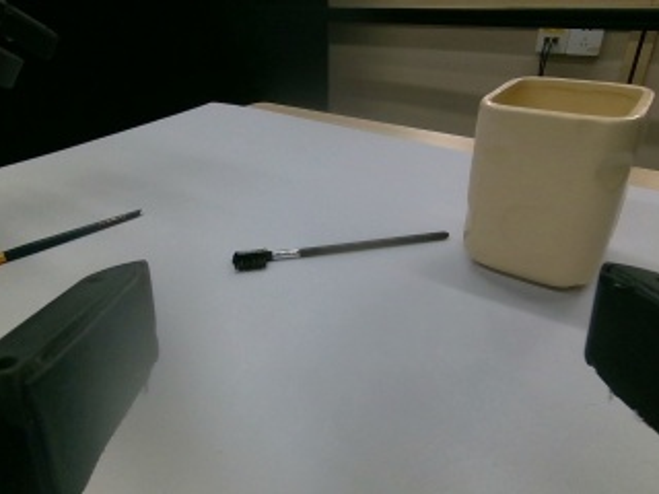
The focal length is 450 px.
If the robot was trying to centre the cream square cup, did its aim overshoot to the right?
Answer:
No
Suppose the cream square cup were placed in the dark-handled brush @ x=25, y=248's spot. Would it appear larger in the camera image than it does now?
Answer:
No
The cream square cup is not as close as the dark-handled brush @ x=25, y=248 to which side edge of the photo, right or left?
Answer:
Left
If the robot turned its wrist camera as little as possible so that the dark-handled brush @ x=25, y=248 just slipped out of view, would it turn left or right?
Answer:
Right
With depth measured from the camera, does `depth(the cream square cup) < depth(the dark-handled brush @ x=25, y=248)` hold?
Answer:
Yes
